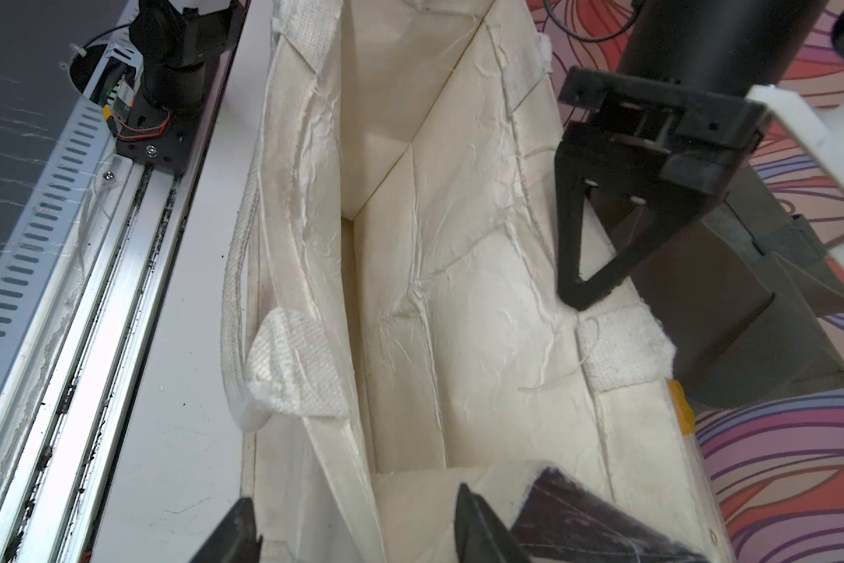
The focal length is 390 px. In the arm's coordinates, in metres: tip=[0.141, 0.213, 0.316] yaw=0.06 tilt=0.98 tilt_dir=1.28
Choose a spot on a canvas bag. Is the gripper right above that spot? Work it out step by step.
Canvas bag: pixel (524, 402)
Where the gripper would land: (206, 495)
Gap right in the picture ≈ 0.136 m
Gap up in the picture ≈ 0.048 m
Picture right, in the arm's axes = (cos(yaw), sin(yaw)) = (cos(0.06), sin(0.06)) = (0.998, 0.060)
Picture up, in the arm's axes = (-sin(yaw), cos(yaw)) = (-0.060, 0.998)
Move = gap right × picture right + gap up × picture up = 0.136 × (0.998, 0.060) + 0.048 × (-0.060, 0.998) = (0.133, 0.056) m
Target = tip + move = (0.141, 0.213) + (0.133, 0.056) = (0.274, 0.269) m
Length of the move = √(0.133² + 0.056²) = 0.144 m
Lined up (within 0.02 m)? 0.144 ≥ 0.02, so no
